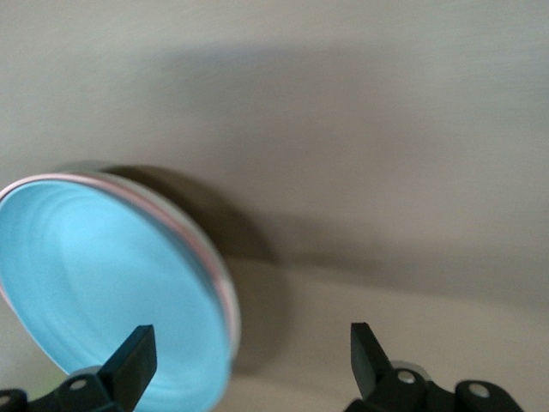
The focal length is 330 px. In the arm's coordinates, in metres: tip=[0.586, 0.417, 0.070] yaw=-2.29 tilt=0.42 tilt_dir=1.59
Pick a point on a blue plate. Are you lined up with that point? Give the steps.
Blue plate: pixel (92, 269)
Going straight down, the gripper lands at: (292, 256)
Error right in the picture: about -0.160 m
Error up in the picture: about -0.030 m
Picture right, in the arm's axes = (cos(yaw), sin(yaw)) = (cos(-2.29), sin(-2.29)) = (-0.659, -0.752)
Picture up, in the arm's axes = (-sin(yaw), cos(yaw)) = (0.752, -0.659)
Move = error right * picture right + error up * picture up = -0.160 * (-0.659, -0.752) + (-0.030) * (0.752, -0.659) = (0.083, 0.140) m
New position = tip + move = (0.586, 0.417) + (0.083, 0.140) = (0.669, 0.557) m
Distance to move = sqrt(0.083^2 + 0.140^2) = 0.163 m
Lined up (within 0.02 m)? 0.163 >= 0.02, so no
